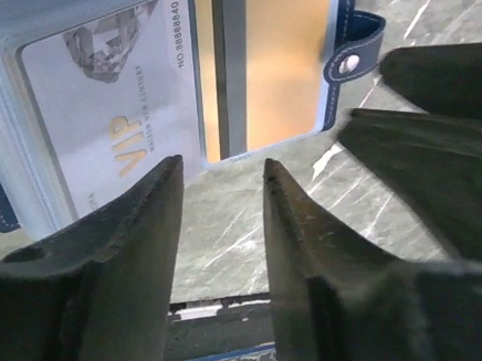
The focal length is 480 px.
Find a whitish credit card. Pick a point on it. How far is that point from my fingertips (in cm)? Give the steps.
Where the fingertips would meet: pixel (222, 167), depth ≈ 14.9 cm
Whitish credit card: pixel (111, 68), depth ≈ 14.9 cm
Forward = object depth - fingertip depth = 14.9 - 14.9 = 0.0 cm
Right of the fingertips ≈ -3.5 cm
Down from the fingertips ≈ -3.1 cm
Total distance = sqrt(forward^2 + right^2 + down^2) = sqrt(0.0^2 + (-3.5)^2 + (-3.1)^2) = 4.7 cm
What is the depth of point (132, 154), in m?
0.172
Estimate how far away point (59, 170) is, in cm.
15.9
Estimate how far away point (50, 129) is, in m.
0.149
